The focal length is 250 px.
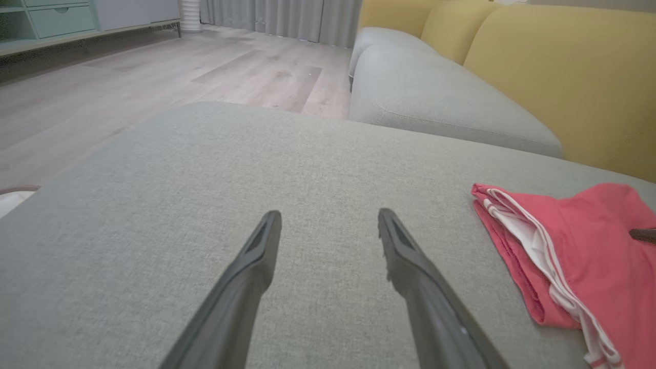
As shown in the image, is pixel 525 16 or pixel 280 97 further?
pixel 280 97

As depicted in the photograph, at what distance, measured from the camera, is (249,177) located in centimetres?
27.2

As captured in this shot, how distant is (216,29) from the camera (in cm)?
306.7

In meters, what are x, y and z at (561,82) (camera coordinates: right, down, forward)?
(0.735, -0.357, 0.751)

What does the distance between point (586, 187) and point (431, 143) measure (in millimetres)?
237

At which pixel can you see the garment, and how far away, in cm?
(589, 251), 21.3 cm

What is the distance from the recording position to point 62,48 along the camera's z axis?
164.3 cm

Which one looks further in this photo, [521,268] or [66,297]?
[521,268]

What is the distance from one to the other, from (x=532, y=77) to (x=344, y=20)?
3.001m

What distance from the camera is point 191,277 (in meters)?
0.182

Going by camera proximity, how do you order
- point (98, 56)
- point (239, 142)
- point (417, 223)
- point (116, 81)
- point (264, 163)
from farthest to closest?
point (98, 56), point (116, 81), point (239, 142), point (264, 163), point (417, 223)

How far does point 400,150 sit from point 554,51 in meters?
0.889

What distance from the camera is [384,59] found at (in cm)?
105.7

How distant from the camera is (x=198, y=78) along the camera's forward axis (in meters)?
1.591

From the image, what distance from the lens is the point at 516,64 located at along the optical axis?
0.982 metres

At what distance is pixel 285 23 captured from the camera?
10.699 feet

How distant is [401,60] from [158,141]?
41.51 inches

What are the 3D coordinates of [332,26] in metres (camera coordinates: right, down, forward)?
(0.058, -2.217, 3.234)
